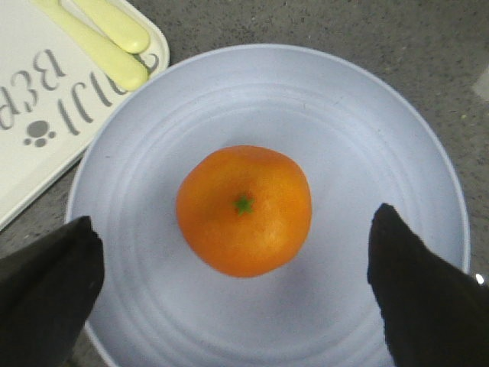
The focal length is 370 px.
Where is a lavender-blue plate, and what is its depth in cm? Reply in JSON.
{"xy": [367, 123], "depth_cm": 23.8}
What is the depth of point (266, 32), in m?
0.271
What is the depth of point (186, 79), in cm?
23.2
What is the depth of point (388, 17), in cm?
27.1
